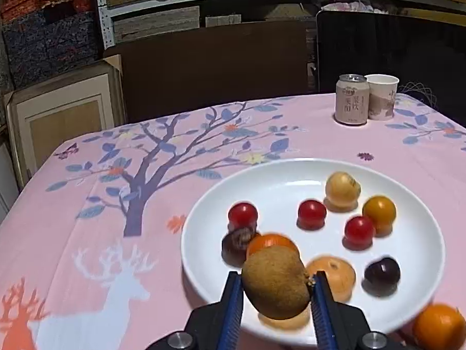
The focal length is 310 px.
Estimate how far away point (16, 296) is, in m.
0.247
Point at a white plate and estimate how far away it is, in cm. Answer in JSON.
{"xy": [275, 187], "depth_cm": 38.9}
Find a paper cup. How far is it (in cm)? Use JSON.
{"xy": [383, 85], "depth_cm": 55.2}
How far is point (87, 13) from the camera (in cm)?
105.9
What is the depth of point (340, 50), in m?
1.223
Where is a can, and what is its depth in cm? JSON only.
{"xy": [352, 88], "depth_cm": 54.2}
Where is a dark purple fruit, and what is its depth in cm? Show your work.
Position in the image: (383, 274)
Opposite edges: (365, 285), (400, 269)
Size in the image = √((400 - 365)² + (285 - 269)²) = 38 px
Real size ≈ 3.3 cm
Distance from the camera = focal length · real size / size in the image = 310 · 3.3 / 38 = 26.9 cm
